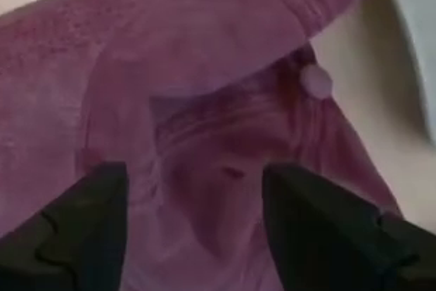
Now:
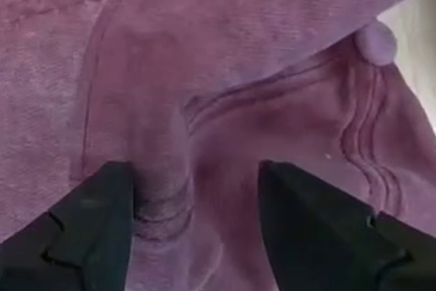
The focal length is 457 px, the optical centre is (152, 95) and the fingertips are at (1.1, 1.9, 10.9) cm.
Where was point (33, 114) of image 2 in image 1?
[51, 120]
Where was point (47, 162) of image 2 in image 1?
[59, 154]
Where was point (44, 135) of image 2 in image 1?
[58, 134]
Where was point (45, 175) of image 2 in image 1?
[58, 164]
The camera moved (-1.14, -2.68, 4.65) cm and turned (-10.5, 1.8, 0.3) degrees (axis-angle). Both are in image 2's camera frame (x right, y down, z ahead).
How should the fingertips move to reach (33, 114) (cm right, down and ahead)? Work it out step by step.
In image 1: (51, 120)
Lens distortion: small
Corrected for the turn = (51, 120) rotated by (10.5, -1.8, -0.3) degrees = (35, 36)
Shift in y = 36 - 114 = -78 px
Pixels from centre = 36 - 95 = -59 px
Depth = (focal length · move down - pixels from centre · move ahead) / shift = (457 · (-2.68) - (-59) · 4.65) / (-78) = (-1224.76 - (-274.35)) / (-78) = -950.41 / (-78) = 12.2 cm
Right of the camera = (x - centre x) · depth / focal length = (33 - 152) · 12.2 / 457 = -3.2 cm
Down from the camera = (y - centre y) · depth / focal length = (114 - 95) · 12.2 / 457 = 0.5 cm
From the fingertips = (right, down, depth) - fingertips = (-3.2, 0.5, 12.2) - (1.1, 1.9, 10.9) = (-4.3, -1.4, 1.3) cm
Between the fingers? no
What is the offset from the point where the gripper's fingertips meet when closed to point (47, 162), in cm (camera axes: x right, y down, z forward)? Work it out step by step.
In image 1: (59, 154)
Lens distortion: small
Corrected for the turn = (59, 154) rotated by (10.5, -1.8, -0.3) degrees = (45, 71)
Shift in y = 71 - 162 = -91 px
Pixels from centre = 71 - 95 = -24 px
Depth = (focal length · move down - pixels from centre · move ahead) / shift = (457 · (-2.68) - (-24) · 4.65) / (-91) = (-1224.76 - (-111.6)) / (-91) = -1113.16 / (-91) = 12.2 cm
Right of the camera = (x - centre x) · depth / focal length = (47 - 152) · 12.2 / 457 = -2.8 cm
Down from the camera = (y - centre y) · depth / focal length = (162 - 95) · 12.2 / 457 = 1.8 cm
From the fingertips = (right, down, depth) - fingertips = (-2.8, 1.8, 12.2) - (1.1, 1.9, 10.9) = (-3.9, -0.1, 1.3) cm
Between the fingers? maybe
